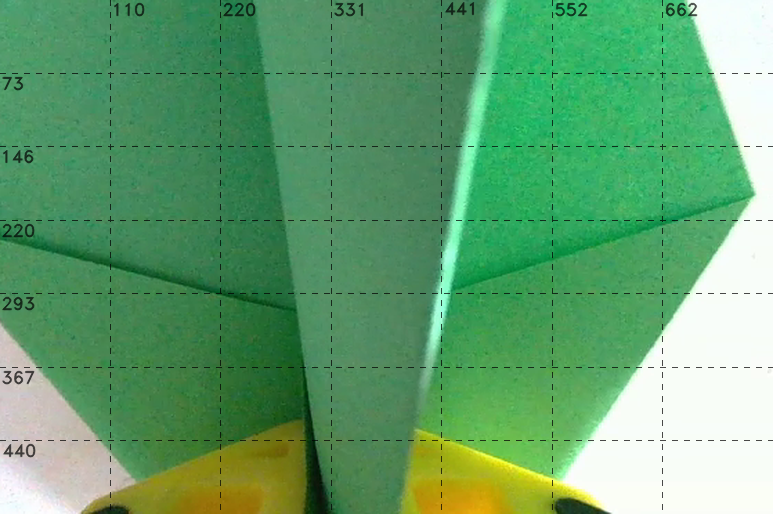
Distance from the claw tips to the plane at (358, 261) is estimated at 56 mm.
